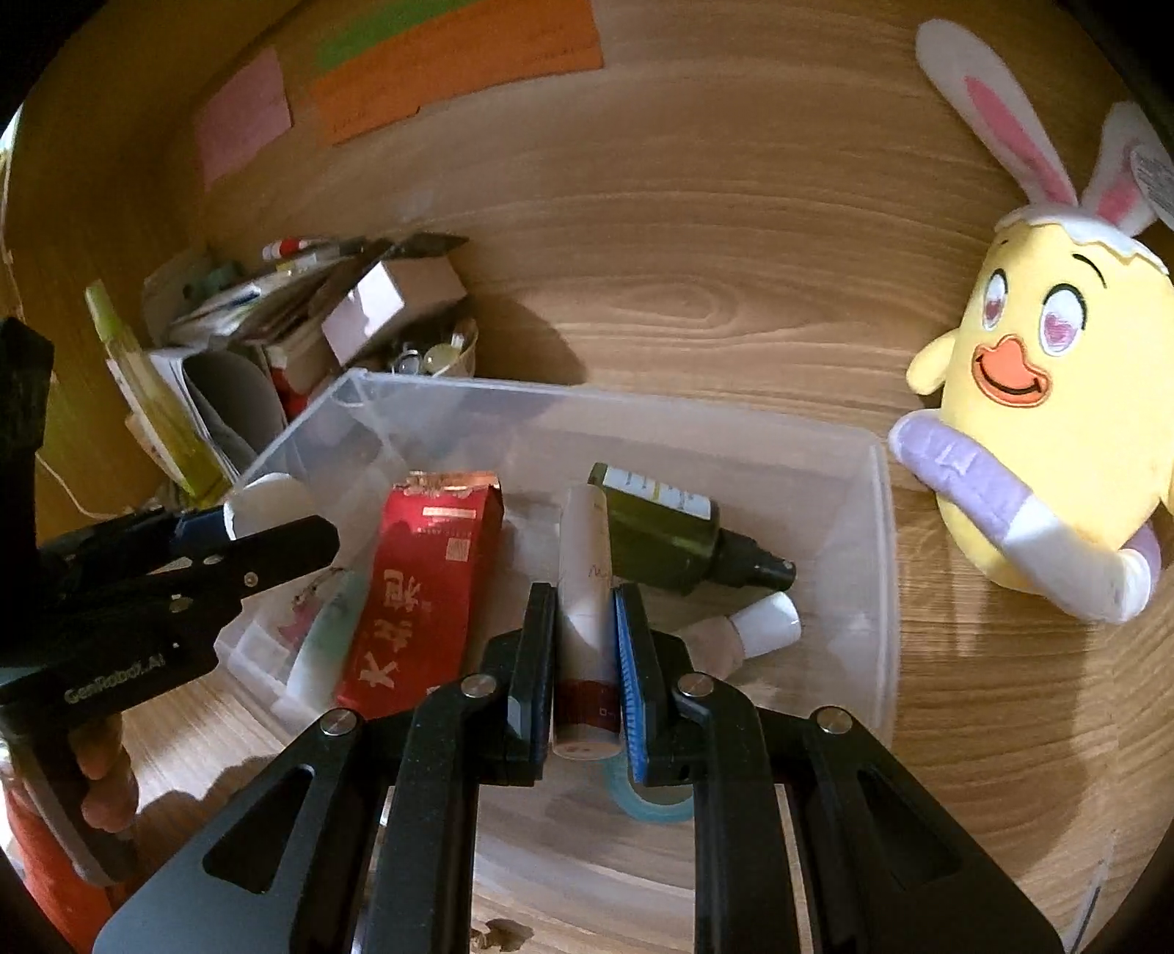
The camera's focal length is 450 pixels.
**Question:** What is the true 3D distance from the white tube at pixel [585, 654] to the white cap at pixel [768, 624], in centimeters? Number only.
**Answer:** 8.6

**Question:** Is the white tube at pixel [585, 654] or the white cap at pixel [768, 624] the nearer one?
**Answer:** white tube

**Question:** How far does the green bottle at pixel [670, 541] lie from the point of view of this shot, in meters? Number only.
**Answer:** 0.163

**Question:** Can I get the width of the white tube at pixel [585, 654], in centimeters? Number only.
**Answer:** 1.3

